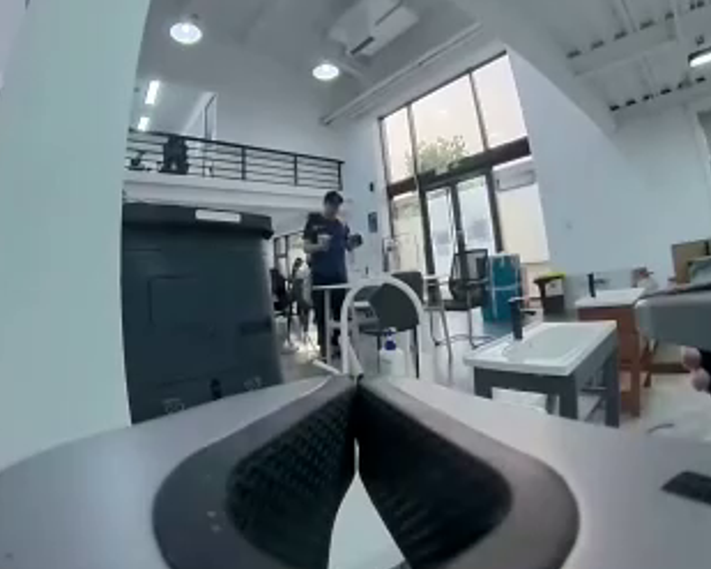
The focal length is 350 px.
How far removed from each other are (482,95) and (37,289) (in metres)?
6.409

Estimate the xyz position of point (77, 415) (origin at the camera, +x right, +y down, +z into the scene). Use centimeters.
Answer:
(-38.4, 20.5, 41.6)

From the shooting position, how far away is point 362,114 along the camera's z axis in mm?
6902

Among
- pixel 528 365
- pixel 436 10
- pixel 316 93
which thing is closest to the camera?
pixel 528 365

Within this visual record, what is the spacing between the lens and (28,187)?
0.367 metres

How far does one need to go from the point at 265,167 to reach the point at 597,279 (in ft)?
19.809

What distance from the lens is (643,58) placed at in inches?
97.03

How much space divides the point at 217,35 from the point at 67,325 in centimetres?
722.9

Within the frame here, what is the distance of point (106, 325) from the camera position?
1.475ft

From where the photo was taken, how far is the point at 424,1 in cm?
451.5

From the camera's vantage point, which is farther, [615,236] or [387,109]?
[387,109]

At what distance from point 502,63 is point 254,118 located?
482.3 cm

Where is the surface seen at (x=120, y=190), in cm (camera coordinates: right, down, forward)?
(-36.1, -13.0, 45.7)

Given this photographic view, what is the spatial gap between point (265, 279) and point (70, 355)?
64.6cm

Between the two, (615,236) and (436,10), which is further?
(436,10)

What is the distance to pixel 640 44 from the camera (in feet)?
6.735

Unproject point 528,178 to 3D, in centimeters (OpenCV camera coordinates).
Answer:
(276.8, -158.7, 501.2)

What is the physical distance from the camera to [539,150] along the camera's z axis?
4.618m

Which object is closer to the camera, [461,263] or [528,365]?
[528,365]

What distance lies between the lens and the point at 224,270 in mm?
906

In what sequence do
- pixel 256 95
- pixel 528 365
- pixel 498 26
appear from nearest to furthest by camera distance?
pixel 528 365, pixel 498 26, pixel 256 95

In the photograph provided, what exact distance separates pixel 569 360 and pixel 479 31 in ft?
18.183

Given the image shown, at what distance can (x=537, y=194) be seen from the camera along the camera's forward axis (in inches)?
195.50
